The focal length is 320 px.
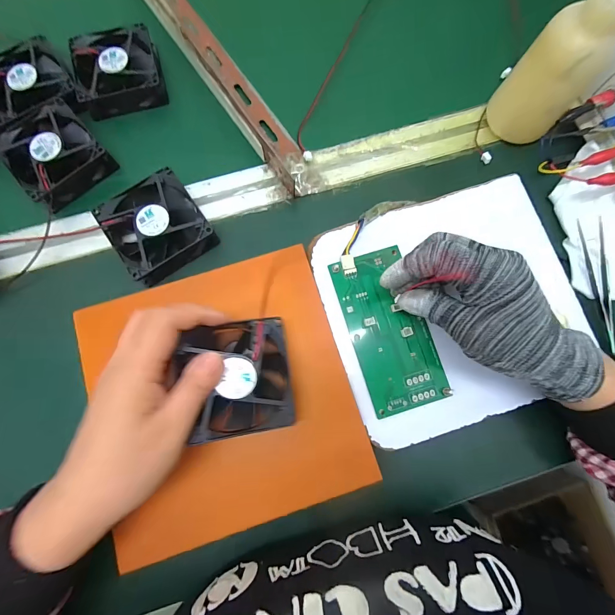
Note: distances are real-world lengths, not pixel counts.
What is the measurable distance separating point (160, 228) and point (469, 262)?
24.6 centimetres

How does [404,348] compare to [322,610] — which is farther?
[404,348]

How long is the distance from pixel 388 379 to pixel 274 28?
533 millimetres

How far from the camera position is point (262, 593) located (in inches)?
7.66

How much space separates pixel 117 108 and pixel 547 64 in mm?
397

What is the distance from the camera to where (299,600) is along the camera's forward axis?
18.4 cm

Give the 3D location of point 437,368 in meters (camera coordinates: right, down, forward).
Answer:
(0.108, 0.051, 0.270)

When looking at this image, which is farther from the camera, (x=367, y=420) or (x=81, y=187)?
(x=81, y=187)

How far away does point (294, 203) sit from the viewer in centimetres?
31.9

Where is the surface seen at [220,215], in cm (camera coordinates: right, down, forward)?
(-8.2, -8.7, 30.9)

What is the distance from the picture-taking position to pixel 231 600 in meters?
0.197

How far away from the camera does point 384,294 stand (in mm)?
280

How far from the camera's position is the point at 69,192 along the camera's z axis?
30.1 cm

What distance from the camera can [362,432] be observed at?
0.256m

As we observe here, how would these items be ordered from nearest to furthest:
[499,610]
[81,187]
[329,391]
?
1. [499,610]
2. [329,391]
3. [81,187]

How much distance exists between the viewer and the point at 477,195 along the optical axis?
0.990 ft

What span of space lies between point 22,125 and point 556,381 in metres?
0.500

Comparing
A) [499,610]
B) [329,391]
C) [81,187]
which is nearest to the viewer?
[499,610]

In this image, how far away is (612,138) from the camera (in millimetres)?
299

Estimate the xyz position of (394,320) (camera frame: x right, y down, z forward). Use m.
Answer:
(0.074, 0.011, 0.276)

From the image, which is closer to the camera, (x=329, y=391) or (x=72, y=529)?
(x=72, y=529)

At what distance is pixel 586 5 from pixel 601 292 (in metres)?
0.221

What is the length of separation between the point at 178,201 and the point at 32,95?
0.640 ft
